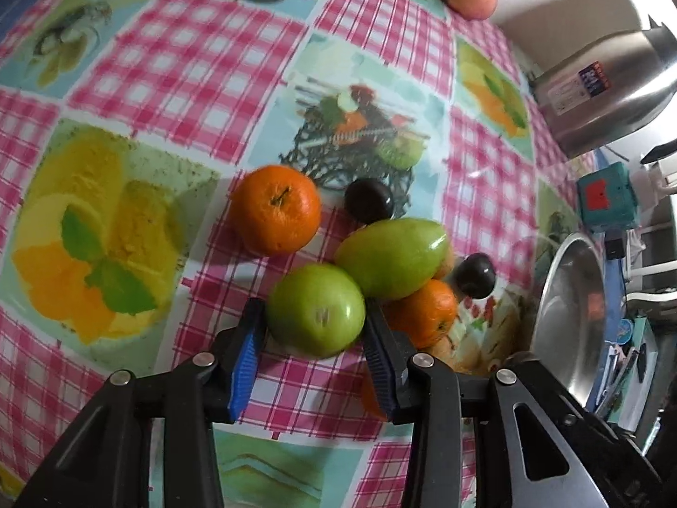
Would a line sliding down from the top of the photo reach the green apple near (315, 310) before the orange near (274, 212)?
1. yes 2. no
2.
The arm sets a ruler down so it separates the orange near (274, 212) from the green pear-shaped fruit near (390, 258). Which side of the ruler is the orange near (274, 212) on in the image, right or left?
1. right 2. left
2.
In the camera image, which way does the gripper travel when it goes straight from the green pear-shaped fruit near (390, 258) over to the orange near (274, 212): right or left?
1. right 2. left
2.
